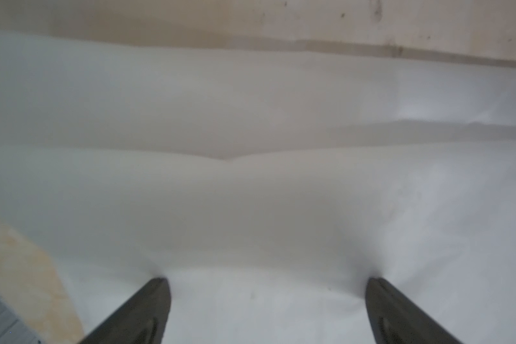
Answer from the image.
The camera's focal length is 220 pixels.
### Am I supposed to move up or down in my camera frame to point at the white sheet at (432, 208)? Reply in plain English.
Up, in its own frame.

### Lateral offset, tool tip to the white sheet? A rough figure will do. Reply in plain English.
Best guess: 7 cm right.

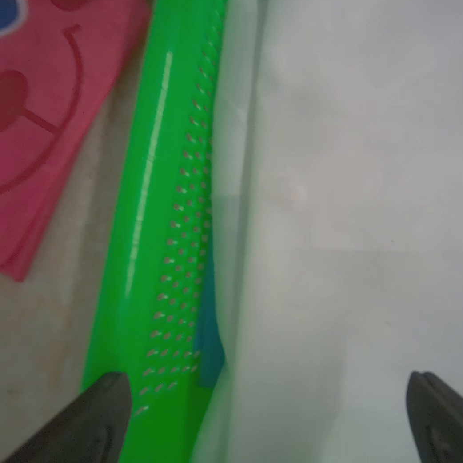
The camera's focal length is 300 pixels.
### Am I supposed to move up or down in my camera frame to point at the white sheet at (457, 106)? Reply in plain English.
Up, in its own frame.

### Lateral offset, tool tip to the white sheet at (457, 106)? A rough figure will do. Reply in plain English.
Best guess: 12 cm right.

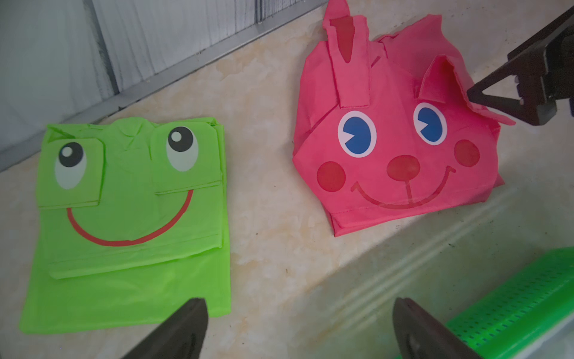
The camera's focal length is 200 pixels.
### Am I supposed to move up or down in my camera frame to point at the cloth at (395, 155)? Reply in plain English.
Up, in its own frame.

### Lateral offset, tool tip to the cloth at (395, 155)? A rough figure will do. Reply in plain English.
Best guess: 13 cm right.

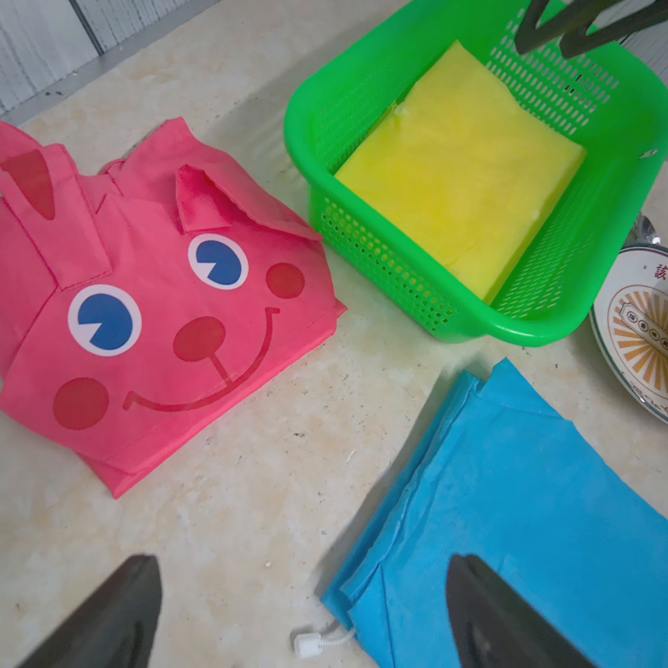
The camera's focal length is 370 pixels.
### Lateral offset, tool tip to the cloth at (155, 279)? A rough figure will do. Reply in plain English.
Best guess: 11 cm left.

